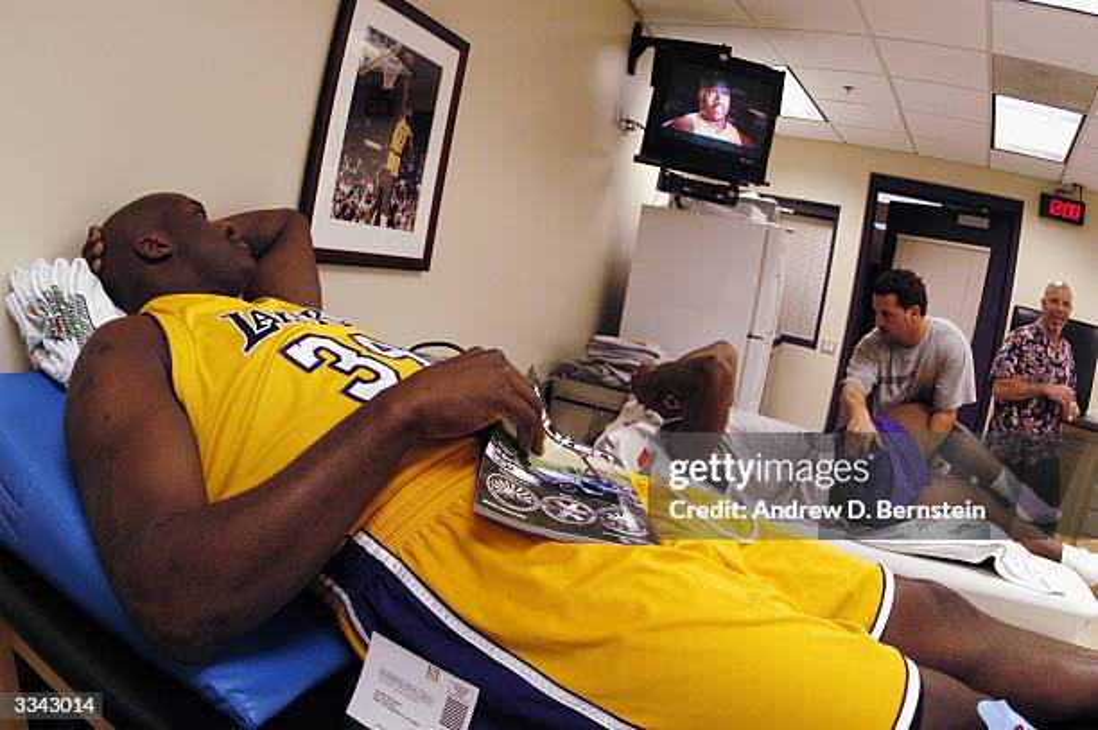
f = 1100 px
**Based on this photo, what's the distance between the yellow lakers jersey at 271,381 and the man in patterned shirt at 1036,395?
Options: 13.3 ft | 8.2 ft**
13.3 ft

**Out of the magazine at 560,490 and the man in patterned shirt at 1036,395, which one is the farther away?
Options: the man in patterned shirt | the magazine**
the man in patterned shirt

